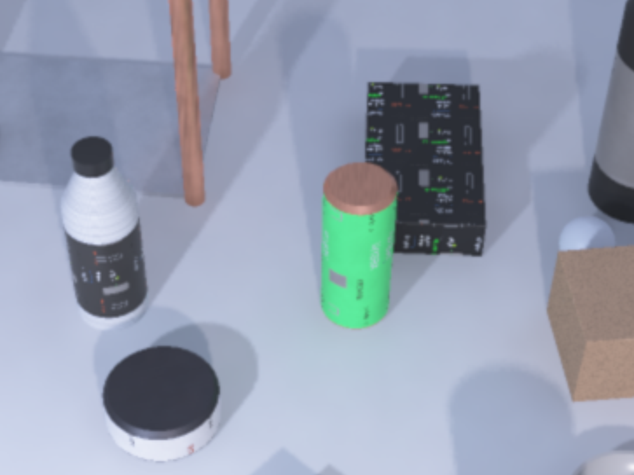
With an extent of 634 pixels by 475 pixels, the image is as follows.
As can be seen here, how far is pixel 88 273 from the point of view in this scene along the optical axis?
1.075 meters

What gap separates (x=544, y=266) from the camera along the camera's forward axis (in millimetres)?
1173

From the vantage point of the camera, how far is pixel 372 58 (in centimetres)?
134.9

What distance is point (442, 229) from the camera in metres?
1.157

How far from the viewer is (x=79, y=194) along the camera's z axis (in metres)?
1.031

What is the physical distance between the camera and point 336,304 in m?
1.107

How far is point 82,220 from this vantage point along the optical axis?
103.7cm

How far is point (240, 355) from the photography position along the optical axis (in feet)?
3.629

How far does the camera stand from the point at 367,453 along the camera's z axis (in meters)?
1.046

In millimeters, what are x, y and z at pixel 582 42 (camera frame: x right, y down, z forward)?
(244, -180, 1366)
